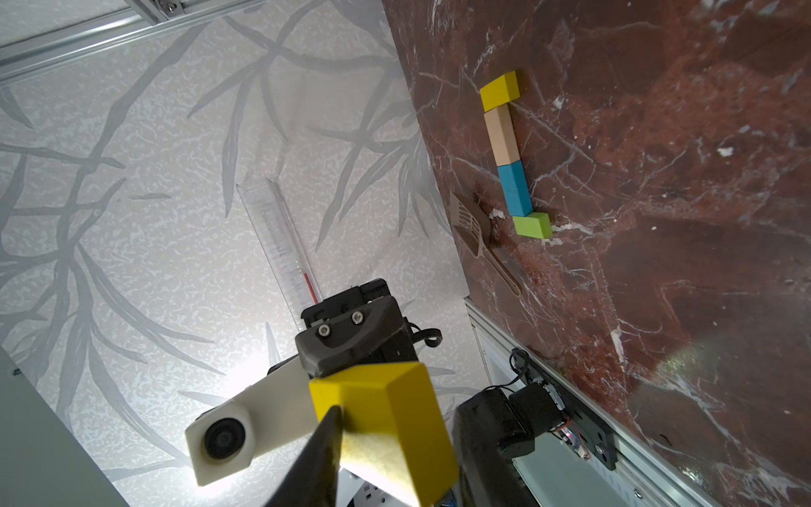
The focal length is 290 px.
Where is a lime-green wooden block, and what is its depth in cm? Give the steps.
Pixel: (533, 226)
Edges: (516, 230), (550, 223)
Span in the image = √((550 - 516)² + (230 - 223)²) = 35 px
Physical span ≈ 4.3 cm
Depth = focal length · physical span / span in the image = 290 · 4.3 / 35 = 35.6 cm
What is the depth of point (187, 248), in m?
0.61
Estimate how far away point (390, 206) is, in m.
0.67
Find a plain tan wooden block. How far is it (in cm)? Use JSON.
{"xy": [496, 117], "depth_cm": 31.8}
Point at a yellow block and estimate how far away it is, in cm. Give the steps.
Pixel: (499, 92)
Edges: (481, 98), (517, 83)
Span in the image = √((517 - 481)² + (98 - 83)²) = 39 px
Physical span ≈ 4.4 cm
Depth = focal length · physical span / span in the image = 290 · 4.4 / 39 = 32.7 cm
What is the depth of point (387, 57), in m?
0.61
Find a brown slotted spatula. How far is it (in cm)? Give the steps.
Pixel: (469, 219)
Edges: (451, 194), (518, 295)
Span in the image = √((518 - 451)² + (295 - 194)²) = 121 px
Physical span ≈ 19.3 cm
Depth = focal length · physical span / span in the image = 290 · 19.3 / 121 = 46.3 cm
